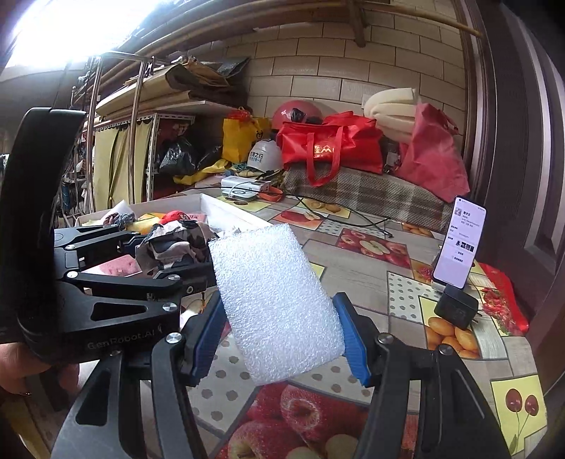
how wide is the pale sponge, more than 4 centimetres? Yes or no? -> yes
